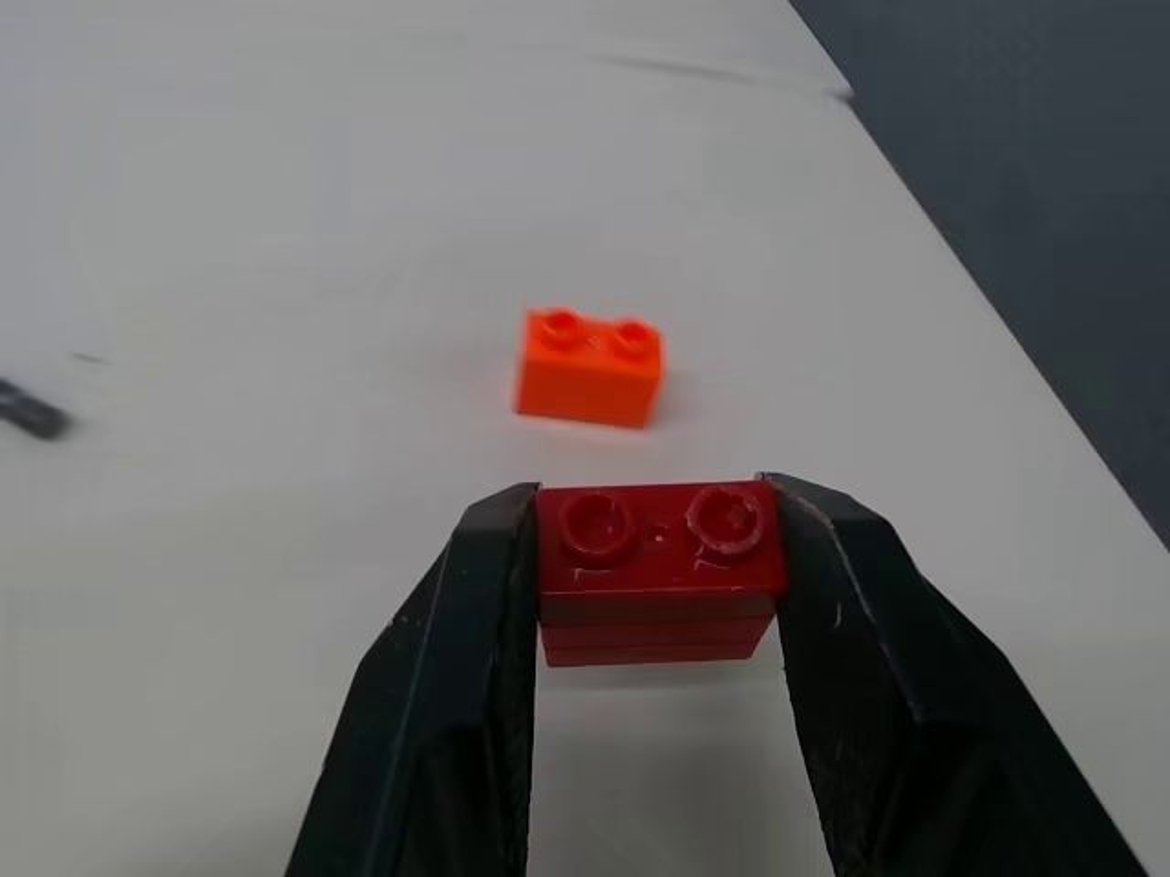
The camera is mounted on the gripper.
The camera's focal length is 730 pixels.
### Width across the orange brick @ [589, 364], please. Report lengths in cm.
3.2 centimeters

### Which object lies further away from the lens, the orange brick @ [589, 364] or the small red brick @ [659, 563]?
the orange brick

